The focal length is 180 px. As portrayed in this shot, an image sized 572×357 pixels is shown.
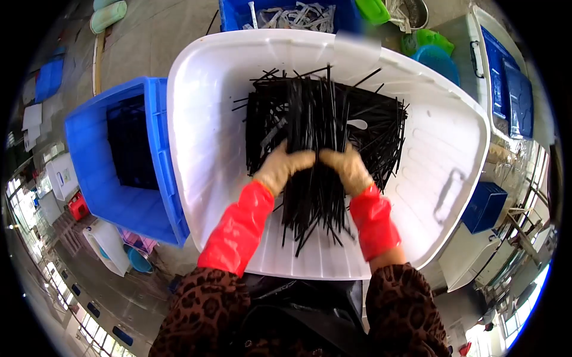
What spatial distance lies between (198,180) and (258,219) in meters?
0.161

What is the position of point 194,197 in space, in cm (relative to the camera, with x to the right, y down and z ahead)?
(-19.2, 2.7, 36.6)

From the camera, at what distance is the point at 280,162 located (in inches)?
14.89

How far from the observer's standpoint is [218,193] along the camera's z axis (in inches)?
19.49

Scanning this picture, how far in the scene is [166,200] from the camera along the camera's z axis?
0.329 m

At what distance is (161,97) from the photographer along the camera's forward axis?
0.258 m

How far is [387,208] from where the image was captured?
338 mm

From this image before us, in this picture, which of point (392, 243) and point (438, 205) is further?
point (438, 205)

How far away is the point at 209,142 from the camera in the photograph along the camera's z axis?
40.4cm

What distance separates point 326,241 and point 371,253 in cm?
22.4

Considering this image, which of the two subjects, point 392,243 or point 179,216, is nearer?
point 392,243

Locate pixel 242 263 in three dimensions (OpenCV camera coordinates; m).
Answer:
(-0.078, 0.153, 0.329)

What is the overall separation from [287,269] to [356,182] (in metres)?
0.281

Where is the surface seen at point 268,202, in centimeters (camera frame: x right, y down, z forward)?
(-2.9, 3.7, 39.0)

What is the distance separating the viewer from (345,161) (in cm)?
37.2

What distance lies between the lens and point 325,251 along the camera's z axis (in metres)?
0.509

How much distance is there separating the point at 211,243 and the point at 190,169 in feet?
0.504

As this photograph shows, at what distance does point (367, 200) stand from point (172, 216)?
16.75 inches

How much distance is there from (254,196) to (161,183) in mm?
195

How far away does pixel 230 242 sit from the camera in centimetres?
31.4
